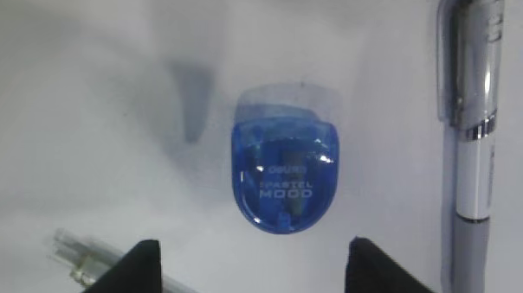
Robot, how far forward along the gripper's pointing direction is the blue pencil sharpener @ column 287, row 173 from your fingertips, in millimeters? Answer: Around 28 mm
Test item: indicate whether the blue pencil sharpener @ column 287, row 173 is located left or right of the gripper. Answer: Right
